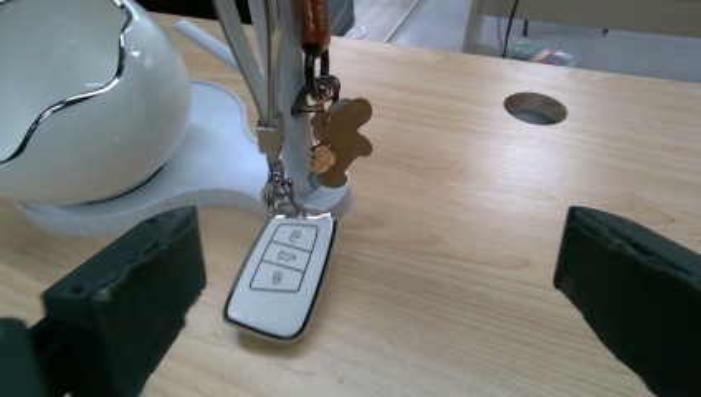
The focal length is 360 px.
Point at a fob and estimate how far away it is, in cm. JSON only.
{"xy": [276, 290], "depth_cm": 16.4}
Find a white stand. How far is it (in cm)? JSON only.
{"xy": [212, 174], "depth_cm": 23.4}
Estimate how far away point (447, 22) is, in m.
2.039
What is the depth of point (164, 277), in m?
0.071
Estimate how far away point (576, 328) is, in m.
0.168
